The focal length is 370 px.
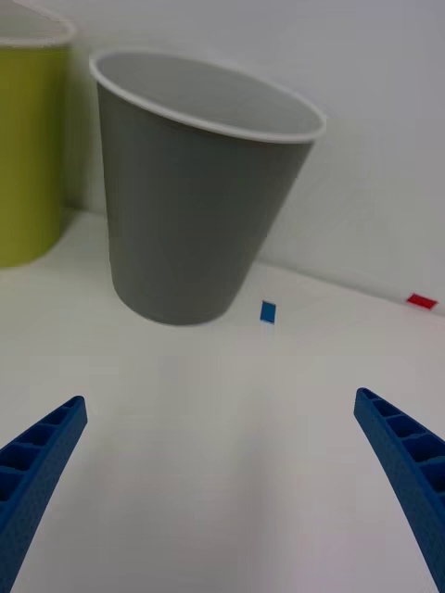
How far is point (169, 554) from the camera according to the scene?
258 mm

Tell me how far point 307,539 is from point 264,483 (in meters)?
0.05

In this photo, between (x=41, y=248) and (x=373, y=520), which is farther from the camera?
(x=41, y=248)

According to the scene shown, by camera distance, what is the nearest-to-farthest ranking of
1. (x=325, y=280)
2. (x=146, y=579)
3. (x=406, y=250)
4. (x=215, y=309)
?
(x=146, y=579), (x=215, y=309), (x=406, y=250), (x=325, y=280)

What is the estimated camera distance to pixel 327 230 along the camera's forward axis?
50.6cm

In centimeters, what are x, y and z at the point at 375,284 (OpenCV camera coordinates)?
(23.6, -1.9, 55.7)

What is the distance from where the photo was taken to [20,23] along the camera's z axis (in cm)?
37.6

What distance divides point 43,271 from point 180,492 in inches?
11.50

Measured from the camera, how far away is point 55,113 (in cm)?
34.3

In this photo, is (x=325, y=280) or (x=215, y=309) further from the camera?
(x=325, y=280)

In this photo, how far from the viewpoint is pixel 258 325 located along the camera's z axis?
0.45 metres

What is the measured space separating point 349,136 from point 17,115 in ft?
1.12

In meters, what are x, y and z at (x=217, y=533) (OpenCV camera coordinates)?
(-0.003, 0.180, 0.275)

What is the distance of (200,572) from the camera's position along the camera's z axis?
25.5 centimetres

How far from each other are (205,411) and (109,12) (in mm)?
415

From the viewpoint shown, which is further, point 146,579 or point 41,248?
point 41,248

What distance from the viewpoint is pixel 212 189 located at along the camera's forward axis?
0.28 m

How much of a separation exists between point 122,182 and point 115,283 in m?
0.15

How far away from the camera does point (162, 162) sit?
0.882 feet

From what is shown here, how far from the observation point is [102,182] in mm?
504

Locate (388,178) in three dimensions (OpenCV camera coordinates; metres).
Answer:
(0.206, -0.146, 0.443)

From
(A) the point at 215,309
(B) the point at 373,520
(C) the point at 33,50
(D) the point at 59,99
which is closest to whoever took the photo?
(C) the point at 33,50

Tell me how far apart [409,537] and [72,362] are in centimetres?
33.9
